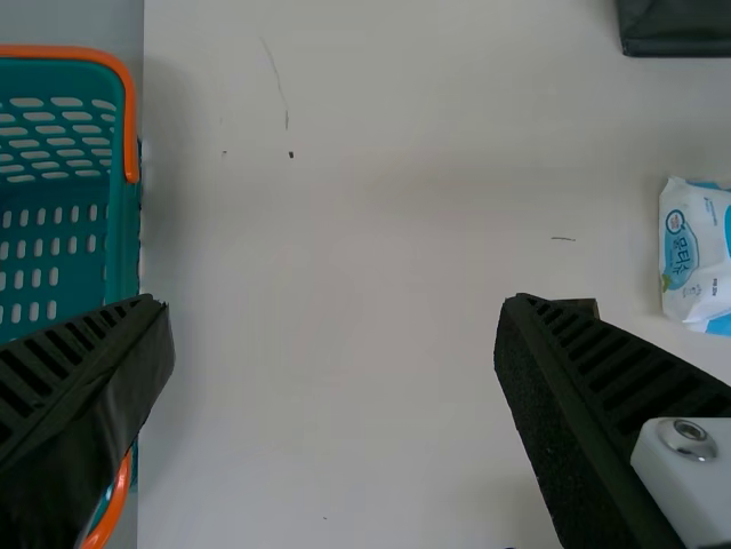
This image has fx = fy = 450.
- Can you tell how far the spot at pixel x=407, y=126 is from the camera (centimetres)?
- 41.9 cm
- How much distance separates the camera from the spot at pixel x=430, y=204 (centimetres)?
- 40.1 cm
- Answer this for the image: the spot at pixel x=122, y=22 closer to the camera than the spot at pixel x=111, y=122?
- no
